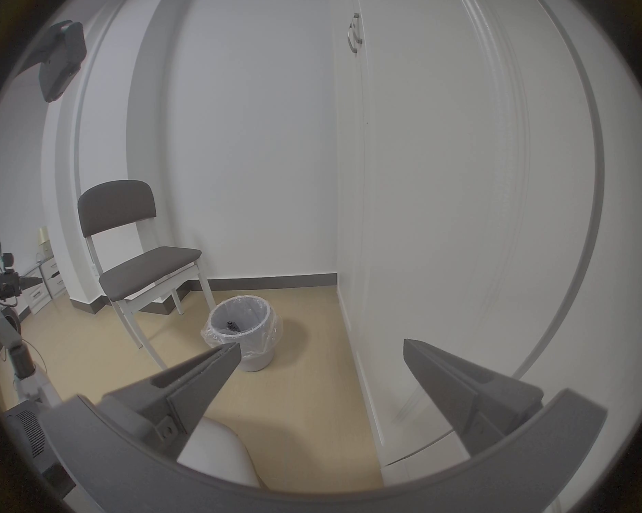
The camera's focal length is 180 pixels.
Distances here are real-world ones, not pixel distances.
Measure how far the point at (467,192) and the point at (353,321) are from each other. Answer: It comes to 54.5 centimetres.
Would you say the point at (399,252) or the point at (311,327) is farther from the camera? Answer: The point at (311,327), I'd say.
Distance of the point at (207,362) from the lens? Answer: I'd say 6.2 centimetres.
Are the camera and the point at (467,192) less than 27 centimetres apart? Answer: yes
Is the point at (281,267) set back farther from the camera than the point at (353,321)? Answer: yes
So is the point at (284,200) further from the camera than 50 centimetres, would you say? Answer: yes
